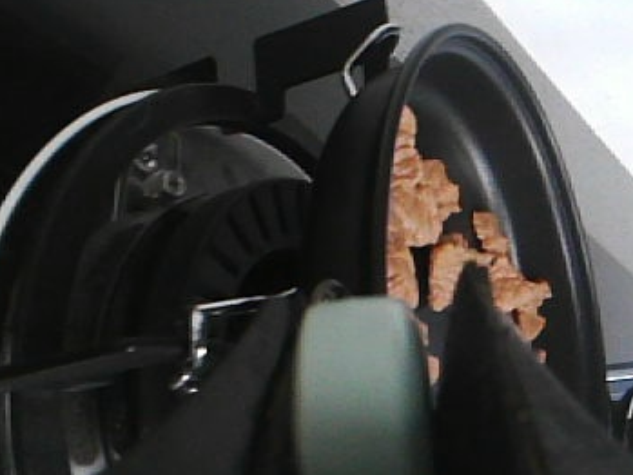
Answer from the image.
Relative to pixel (42, 381), pixel (136, 165) is further back by 4.5 centimetres.
The depth of pixel (269, 252) is 24.6 centimetres.
Pixel (205, 198) appears at a camera distance of 24.9 centimetres.
